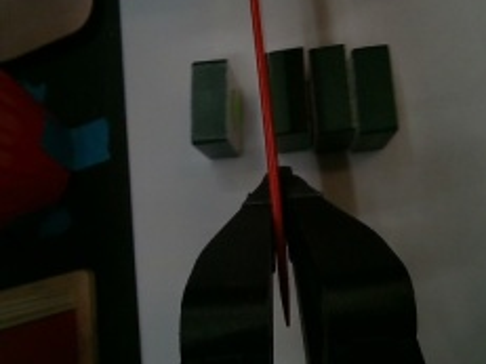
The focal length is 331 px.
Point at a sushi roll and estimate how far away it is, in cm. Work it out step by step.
Position in the image: (316, 101)
Opposite edges: (313, 100), (350, 97)
Size in the image = √((350 - 313)² + (100 - 97)²) = 37 px
Real size ≈ 1.9 cm
Distance from the camera = focal length × real size / size in the image = 331 × 1.9 / 37 = 17.0 cm
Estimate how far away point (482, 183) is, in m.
0.184
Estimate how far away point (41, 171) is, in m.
0.193
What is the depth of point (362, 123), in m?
0.162
